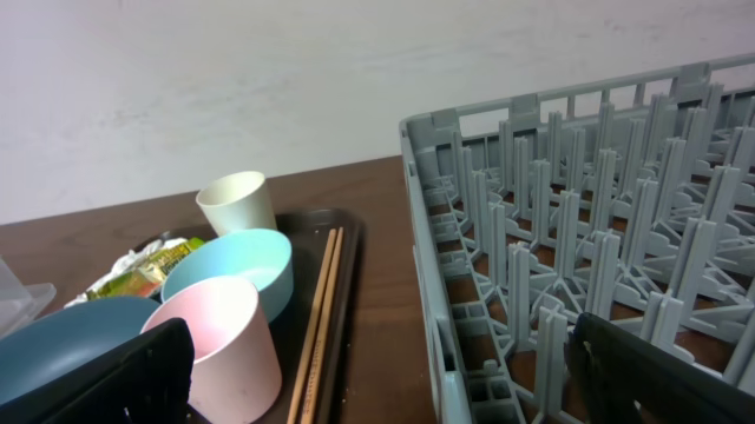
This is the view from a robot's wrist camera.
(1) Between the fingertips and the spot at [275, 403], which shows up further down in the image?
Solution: In the image, the spot at [275, 403] appears further down.
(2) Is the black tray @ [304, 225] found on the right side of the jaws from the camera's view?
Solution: No
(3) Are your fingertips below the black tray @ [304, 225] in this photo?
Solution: Yes.
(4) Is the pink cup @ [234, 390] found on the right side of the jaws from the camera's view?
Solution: No
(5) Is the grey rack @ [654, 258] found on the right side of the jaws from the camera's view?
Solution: Yes
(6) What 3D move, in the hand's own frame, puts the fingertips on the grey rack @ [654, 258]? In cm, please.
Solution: Move the gripper 22.7 cm to the right, 9.3 cm down and 19.5 cm forward.
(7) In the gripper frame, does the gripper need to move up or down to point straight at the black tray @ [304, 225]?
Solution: It's down in the gripper's frame.
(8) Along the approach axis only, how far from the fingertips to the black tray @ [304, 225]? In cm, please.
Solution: That'd be 35.4 cm.
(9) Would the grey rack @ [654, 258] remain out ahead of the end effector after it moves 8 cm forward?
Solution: Yes
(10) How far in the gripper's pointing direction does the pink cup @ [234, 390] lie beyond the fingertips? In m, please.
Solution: About 0.091 m along the axis.
